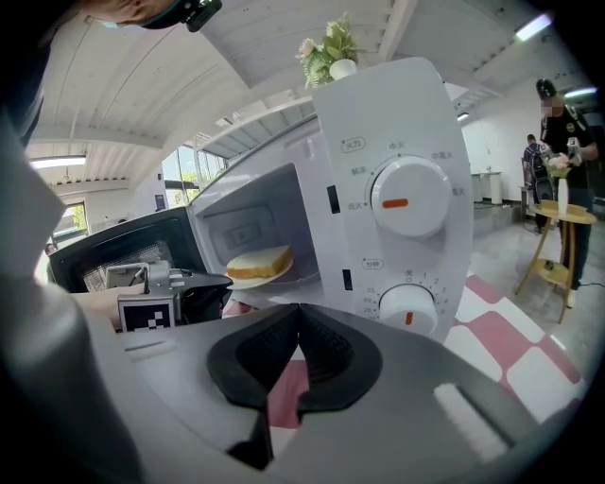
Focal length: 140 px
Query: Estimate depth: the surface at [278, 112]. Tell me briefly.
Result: Close to 105.2 cm.
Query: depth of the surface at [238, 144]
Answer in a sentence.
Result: I'd say 142.0 cm.
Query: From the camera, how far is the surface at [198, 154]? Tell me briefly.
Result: About 122.1 cm from the camera.
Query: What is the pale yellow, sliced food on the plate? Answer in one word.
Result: Bread
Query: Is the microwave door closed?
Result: No, it's open.
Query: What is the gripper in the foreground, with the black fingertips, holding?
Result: It isn't holding anything.
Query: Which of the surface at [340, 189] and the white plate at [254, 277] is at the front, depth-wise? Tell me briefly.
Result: The surface at [340, 189].
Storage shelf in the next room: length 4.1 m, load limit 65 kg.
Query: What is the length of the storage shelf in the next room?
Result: 4.1 m
